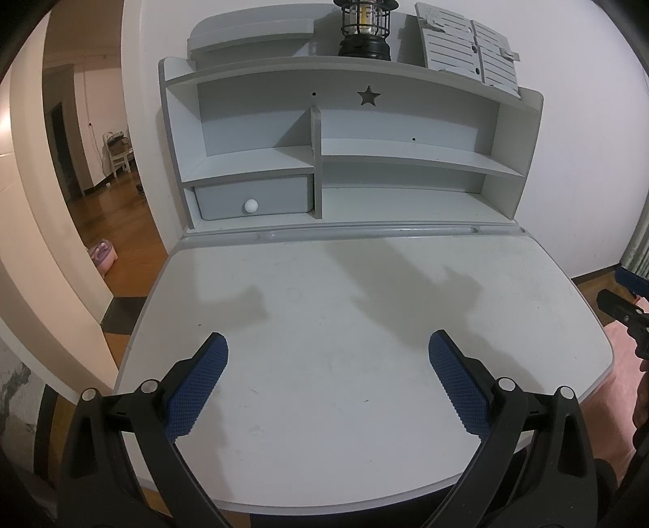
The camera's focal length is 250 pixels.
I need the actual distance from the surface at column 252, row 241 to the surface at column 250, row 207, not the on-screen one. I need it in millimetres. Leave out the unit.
71

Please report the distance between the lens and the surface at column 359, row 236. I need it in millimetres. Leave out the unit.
425

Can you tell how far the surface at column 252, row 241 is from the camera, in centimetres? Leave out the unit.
41

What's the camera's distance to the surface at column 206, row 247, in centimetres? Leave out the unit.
40

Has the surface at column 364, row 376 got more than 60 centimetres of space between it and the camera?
No.

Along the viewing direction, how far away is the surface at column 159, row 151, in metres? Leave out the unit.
0.46

